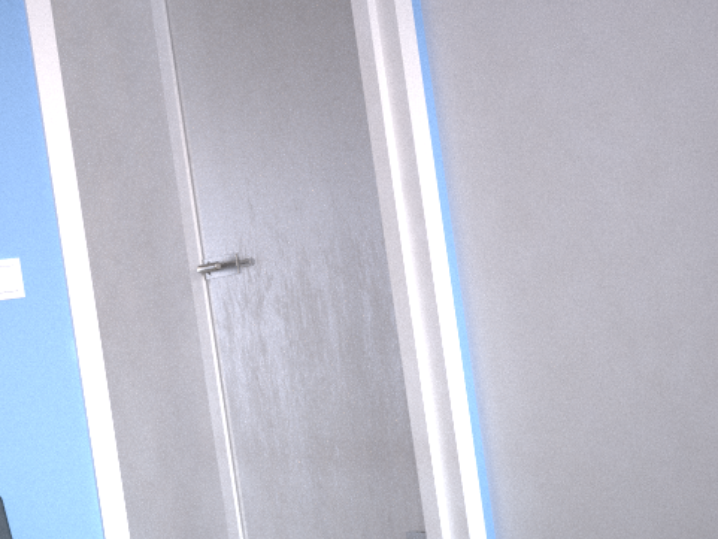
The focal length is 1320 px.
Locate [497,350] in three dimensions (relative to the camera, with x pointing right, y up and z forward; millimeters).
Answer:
(338, -198, 3251)

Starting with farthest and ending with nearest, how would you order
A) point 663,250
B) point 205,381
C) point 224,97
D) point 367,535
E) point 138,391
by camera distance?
point 138,391 > point 205,381 > point 224,97 > point 367,535 > point 663,250

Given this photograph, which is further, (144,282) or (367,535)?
(144,282)

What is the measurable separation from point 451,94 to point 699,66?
728 millimetres

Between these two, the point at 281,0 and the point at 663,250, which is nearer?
the point at 663,250

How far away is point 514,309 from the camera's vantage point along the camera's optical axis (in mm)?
3194

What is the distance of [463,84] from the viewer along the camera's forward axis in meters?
3.25

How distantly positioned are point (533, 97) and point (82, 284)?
3.68 ft

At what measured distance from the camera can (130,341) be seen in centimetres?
473

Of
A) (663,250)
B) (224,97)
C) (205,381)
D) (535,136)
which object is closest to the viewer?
(663,250)

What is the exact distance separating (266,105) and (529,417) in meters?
1.15

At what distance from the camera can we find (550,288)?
10.2ft

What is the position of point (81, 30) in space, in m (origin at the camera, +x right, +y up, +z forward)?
(-1.00, 0.86, 4.77)

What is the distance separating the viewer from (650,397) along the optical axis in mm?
2898

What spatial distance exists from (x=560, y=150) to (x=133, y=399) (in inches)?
89.4

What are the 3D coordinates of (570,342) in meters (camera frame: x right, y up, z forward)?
(0.48, -0.17, 3.06)

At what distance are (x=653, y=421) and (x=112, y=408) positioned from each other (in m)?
2.54

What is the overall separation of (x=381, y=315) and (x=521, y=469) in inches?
20.9

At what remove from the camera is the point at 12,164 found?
2.63 meters

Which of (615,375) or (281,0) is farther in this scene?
(281,0)

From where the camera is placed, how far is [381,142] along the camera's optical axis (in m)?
3.33

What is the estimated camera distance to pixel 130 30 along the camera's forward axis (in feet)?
14.7

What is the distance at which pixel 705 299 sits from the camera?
276 cm
